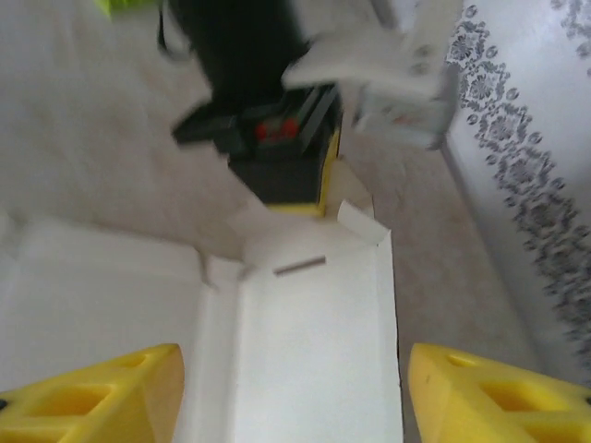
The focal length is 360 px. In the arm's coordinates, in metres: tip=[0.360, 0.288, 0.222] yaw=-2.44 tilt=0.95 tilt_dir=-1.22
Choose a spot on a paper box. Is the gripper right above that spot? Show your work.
Paper box: pixel (283, 332)
Going straight down, the gripper lands at: (175, 377)
Gap right in the picture ≈ 0.066 m
Gap up in the picture ≈ 0.030 m
Picture right, in the arm's axes = (cos(yaw), sin(yaw)) = (cos(-2.44), sin(-2.44)) = (-0.764, -0.645)
Picture up, in the arm's axes = (-sin(yaw), cos(yaw)) = (0.645, -0.764)
Move = gap right × picture right + gap up × picture up = 0.066 × (-0.764, -0.645) + 0.030 × (0.645, -0.764) = (-0.031, -0.065) m
Target = tip + move = (0.360, 0.288) + (-0.031, -0.065) = (0.329, 0.223) m
Length of the move = √((-0.031)² + (-0.065)²) = 0.072 m
Lined up (within 0.02 m)? 0.072 ≥ 0.02, so no
